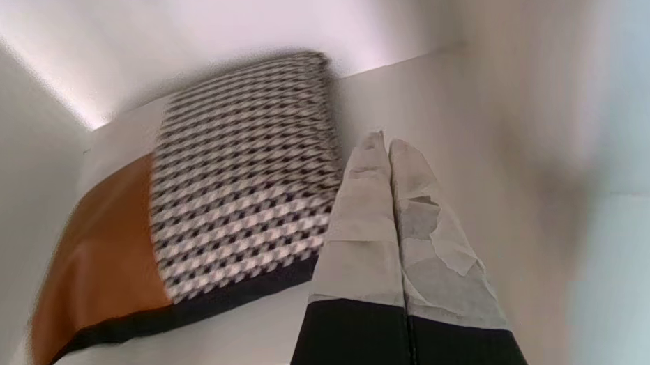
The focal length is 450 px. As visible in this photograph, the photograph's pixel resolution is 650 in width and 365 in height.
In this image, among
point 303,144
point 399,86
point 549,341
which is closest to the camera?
point 549,341

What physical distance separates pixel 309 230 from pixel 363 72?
34.9 centimetres

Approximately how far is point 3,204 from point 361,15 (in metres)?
0.583

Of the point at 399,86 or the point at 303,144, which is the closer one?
the point at 303,144

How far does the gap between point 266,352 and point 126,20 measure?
0.505 m

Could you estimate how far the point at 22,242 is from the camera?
67.3 cm

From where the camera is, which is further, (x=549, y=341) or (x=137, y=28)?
(x=137, y=28)

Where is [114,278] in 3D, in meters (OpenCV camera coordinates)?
(-0.236, 0.108, 0.515)

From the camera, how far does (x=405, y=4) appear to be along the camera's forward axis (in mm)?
632

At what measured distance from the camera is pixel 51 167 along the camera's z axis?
2.447 feet

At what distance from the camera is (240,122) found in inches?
23.54

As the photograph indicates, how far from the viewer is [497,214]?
52.4cm

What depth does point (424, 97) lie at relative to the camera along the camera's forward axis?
0.694m

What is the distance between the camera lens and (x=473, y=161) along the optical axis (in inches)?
23.13

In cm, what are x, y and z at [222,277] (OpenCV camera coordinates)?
(-11.1, 10.4, 49.6)

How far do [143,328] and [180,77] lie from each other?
400 millimetres

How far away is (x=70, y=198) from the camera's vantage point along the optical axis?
30.16 inches

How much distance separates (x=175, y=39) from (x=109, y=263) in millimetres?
349

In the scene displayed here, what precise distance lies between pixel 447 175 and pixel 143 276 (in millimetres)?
390

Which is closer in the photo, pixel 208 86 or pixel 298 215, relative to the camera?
pixel 298 215

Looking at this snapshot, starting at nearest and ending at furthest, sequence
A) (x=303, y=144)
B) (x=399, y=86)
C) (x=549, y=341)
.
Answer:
1. (x=549, y=341)
2. (x=303, y=144)
3. (x=399, y=86)

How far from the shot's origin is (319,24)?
0.658 meters

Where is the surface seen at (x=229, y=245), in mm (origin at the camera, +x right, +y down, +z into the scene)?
(-104, 69, 495)
